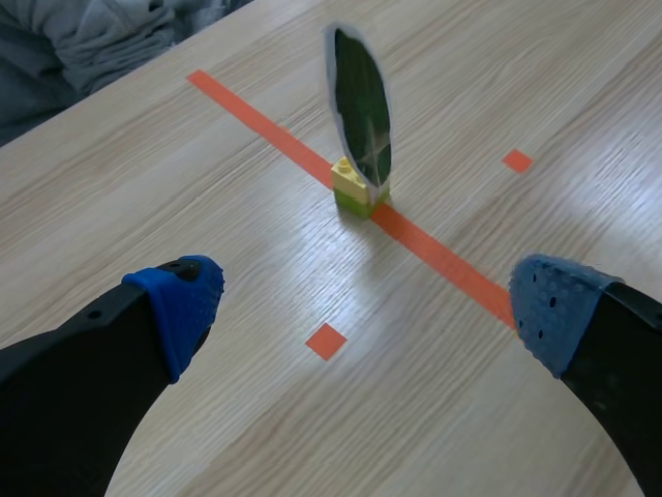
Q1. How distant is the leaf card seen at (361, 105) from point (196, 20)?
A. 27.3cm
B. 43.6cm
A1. B

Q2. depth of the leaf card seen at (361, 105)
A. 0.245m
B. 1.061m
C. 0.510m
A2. A

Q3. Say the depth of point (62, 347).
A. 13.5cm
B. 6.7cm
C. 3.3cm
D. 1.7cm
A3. B

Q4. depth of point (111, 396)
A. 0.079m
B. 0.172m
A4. A

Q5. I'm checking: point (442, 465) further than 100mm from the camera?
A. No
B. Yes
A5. B

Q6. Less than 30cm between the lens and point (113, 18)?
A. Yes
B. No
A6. B

